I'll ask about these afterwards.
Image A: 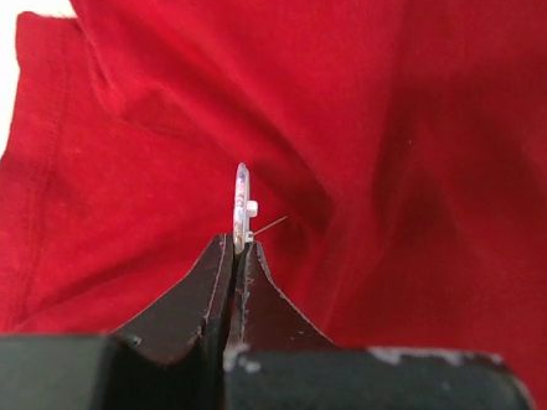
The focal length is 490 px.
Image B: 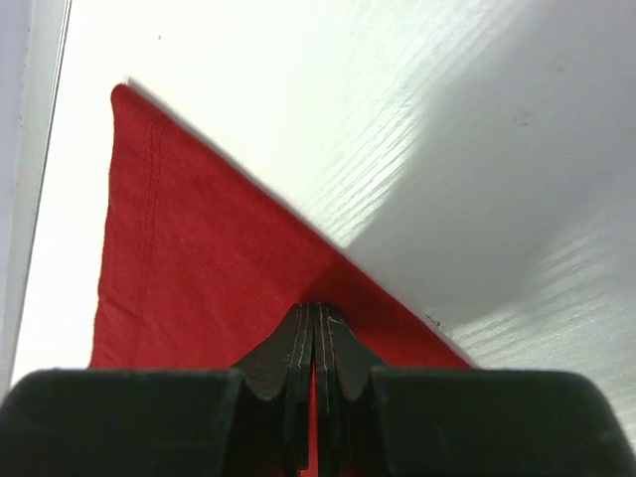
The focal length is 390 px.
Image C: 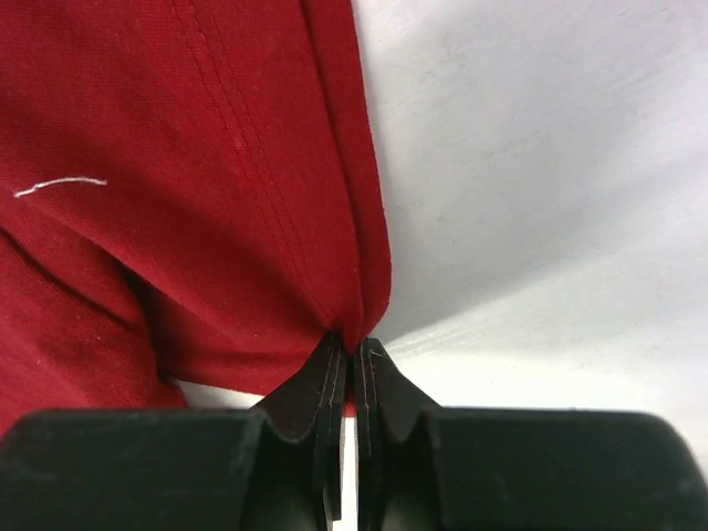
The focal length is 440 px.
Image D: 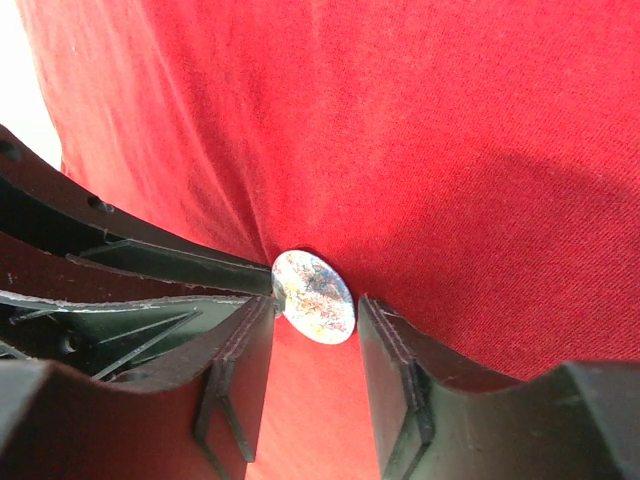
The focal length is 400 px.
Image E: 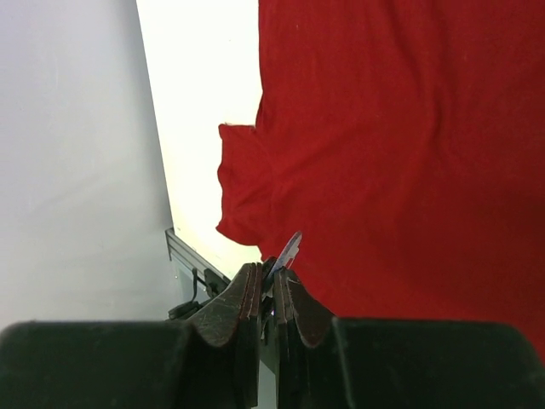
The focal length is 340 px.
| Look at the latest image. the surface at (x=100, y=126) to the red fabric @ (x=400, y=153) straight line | 59.8 cm |
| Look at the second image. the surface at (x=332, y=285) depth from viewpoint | 13.6 cm |
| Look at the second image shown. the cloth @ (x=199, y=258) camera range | 16.4 cm |
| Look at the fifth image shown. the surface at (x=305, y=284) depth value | 45.7 cm |
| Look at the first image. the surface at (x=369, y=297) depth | 20.2 cm |
